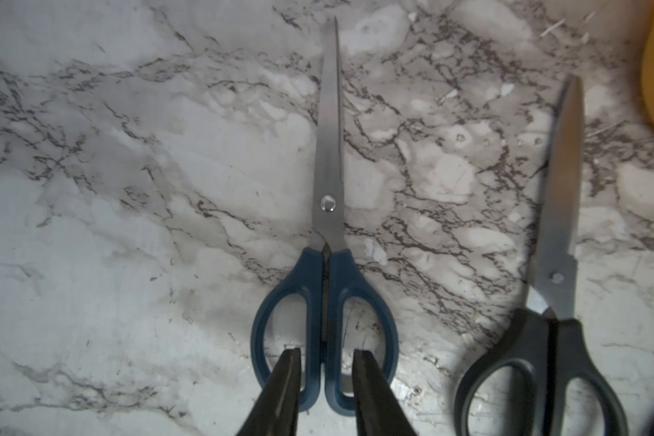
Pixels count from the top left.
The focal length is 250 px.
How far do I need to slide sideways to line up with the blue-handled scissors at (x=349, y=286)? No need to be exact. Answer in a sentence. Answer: The left/right gap between the gripper fingers and the blue-handled scissors at (x=349, y=286) measures 1 centimeter to the right.
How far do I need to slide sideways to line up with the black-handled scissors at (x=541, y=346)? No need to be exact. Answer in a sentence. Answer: The left/right gap between the gripper fingers and the black-handled scissors at (x=541, y=346) measures 9 centimeters to the right.
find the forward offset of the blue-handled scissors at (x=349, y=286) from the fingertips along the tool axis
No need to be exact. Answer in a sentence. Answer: The forward offset of the blue-handled scissors at (x=349, y=286) from the gripper's fingertips along the tool axis is 2 centimeters.
